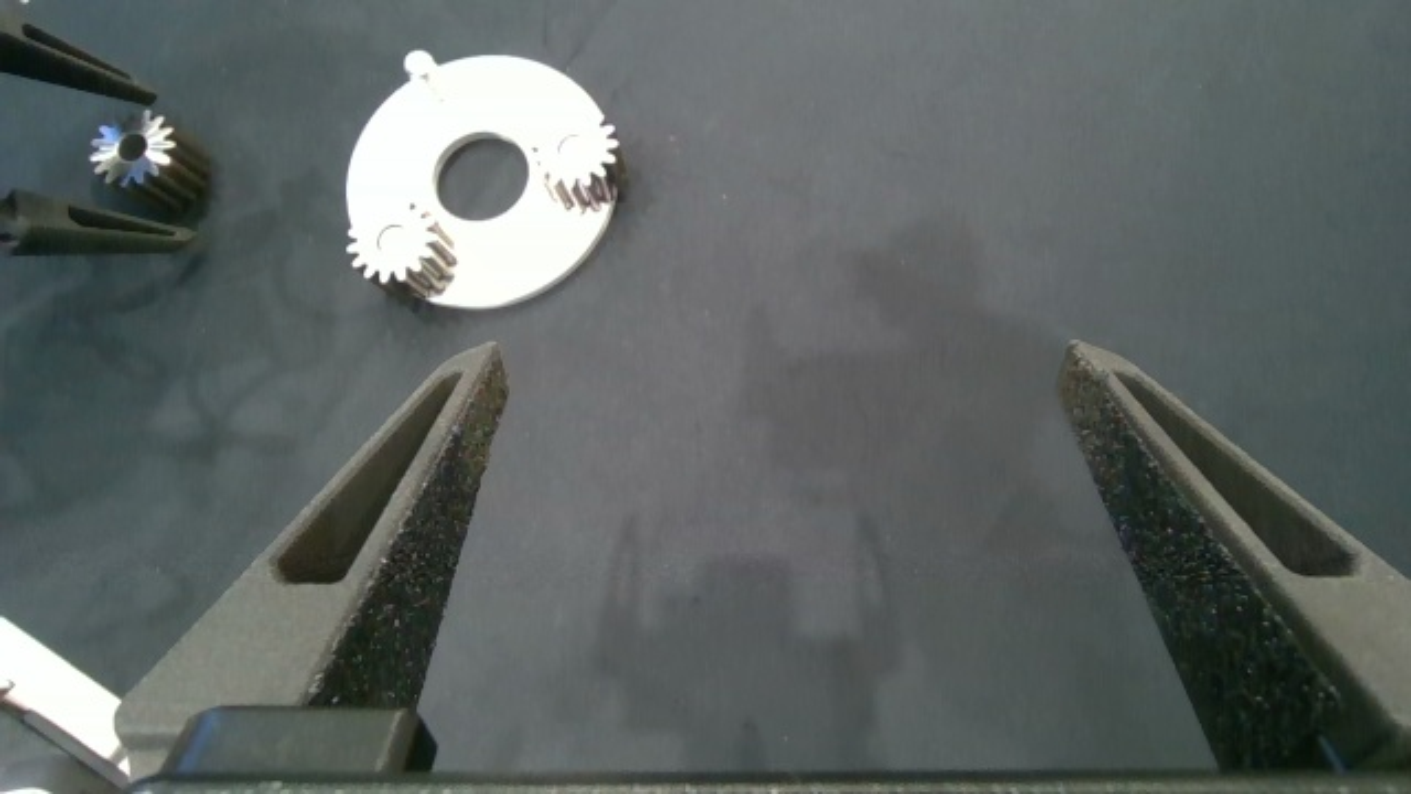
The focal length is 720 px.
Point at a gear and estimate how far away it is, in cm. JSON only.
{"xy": [580, 162], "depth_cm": 34.3}
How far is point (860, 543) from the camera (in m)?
0.321
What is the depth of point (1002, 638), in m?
0.310
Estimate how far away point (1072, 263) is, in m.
0.344
